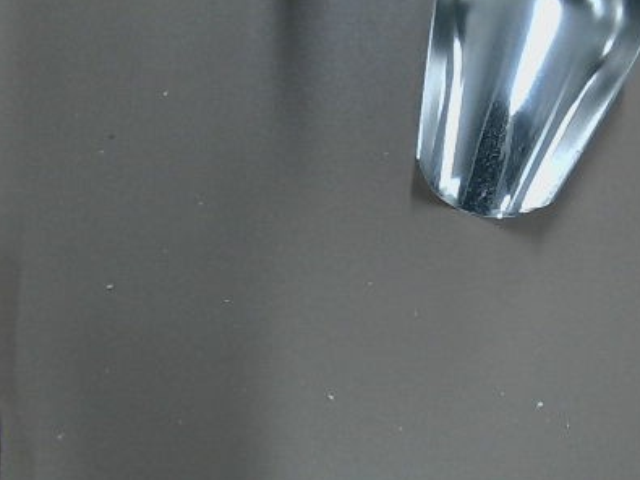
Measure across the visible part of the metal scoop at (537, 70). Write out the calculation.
Real size ≈ 9.2 cm
Opposite edges: (426, 55), (623, 83)
Size in pixels = √((623 - 426)² + (83 - 55)²) = 199 px
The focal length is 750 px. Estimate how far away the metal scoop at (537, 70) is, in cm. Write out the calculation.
Depth = focal length × real size / size in pixels = 750 × 9.2 / 199 = 34.7 cm
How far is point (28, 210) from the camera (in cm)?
35.5
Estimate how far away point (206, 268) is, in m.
0.361
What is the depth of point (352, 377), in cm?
36.5
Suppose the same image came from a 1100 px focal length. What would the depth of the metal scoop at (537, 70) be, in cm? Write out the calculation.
Depth = focal length × real size / size in pixels = 1100 × 9.2 / 199 = 50.9 cm
